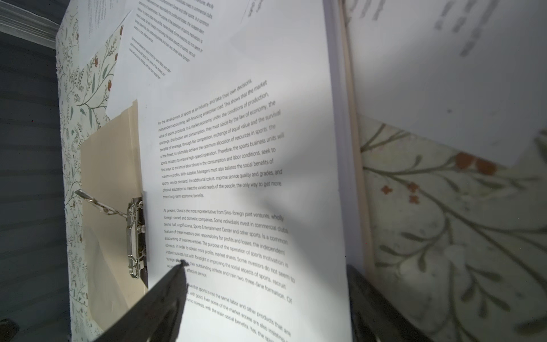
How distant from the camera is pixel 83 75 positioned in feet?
1.180

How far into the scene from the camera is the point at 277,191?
0.397ft

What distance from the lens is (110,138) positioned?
0.279m

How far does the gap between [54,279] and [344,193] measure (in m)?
0.716

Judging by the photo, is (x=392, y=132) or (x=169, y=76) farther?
(x=169, y=76)

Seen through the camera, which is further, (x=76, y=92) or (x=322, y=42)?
(x=76, y=92)

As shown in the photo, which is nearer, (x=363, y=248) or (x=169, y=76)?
(x=363, y=248)

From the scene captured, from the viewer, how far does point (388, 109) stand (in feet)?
0.289

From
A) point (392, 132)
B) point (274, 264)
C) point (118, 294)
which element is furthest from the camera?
point (118, 294)

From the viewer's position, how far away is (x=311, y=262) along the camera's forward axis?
0.361 ft

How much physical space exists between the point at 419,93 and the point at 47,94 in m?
0.765

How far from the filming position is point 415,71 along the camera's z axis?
82mm

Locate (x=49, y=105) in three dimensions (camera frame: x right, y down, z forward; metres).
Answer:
(-0.556, -0.149, 0.497)

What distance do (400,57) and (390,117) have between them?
24 mm

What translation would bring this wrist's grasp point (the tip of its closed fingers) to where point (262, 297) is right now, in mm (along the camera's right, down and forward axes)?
(0, 32, 35)

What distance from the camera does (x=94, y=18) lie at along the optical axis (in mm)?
317

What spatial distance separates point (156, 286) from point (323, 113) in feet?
0.355

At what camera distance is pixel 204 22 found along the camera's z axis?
158 millimetres

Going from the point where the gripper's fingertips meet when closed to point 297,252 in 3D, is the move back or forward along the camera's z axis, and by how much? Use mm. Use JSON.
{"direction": "forward", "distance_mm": 20}

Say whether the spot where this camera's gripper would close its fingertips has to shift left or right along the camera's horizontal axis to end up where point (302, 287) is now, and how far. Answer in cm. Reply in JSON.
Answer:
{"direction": "right", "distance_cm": 2.4}

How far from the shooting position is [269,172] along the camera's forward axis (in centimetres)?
12.4

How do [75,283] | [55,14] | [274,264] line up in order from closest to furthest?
1. [274,264]
2. [75,283]
3. [55,14]

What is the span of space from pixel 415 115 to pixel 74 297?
670 millimetres

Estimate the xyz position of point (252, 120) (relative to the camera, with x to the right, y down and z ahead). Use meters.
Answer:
(-0.007, -0.029, 0.129)

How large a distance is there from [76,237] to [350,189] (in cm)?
55.9

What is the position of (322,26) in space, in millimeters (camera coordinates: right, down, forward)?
(31, -71, 103)

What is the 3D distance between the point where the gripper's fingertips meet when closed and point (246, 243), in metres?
0.044
